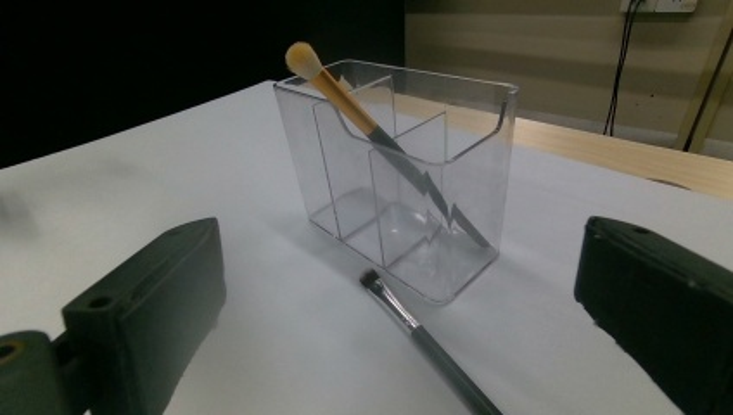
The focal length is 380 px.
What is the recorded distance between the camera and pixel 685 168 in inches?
12.02

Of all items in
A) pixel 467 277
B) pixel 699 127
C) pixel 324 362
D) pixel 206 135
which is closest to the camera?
pixel 324 362

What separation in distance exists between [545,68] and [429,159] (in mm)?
1342

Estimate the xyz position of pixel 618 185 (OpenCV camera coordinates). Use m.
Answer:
(0.177, -0.015, 0.262)

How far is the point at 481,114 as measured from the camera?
0.19 metres

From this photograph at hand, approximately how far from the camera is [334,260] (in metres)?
0.24

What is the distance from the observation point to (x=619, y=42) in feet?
3.70

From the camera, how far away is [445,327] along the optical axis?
185 millimetres

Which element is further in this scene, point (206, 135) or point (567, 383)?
point (206, 135)

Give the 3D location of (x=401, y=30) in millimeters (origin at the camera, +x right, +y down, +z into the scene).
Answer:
(126, -617, 1310)

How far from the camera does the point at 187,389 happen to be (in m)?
0.17

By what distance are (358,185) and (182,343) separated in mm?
144

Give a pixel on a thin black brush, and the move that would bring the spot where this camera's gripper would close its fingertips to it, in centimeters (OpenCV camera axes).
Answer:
[427, 341], offset (2.0, 5.6, 6.1)

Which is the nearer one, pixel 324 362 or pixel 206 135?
pixel 324 362

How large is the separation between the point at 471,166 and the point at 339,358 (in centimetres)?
10.8

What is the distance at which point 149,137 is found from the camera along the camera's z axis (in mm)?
457

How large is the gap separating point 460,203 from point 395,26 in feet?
4.15

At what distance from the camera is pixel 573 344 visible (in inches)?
6.64
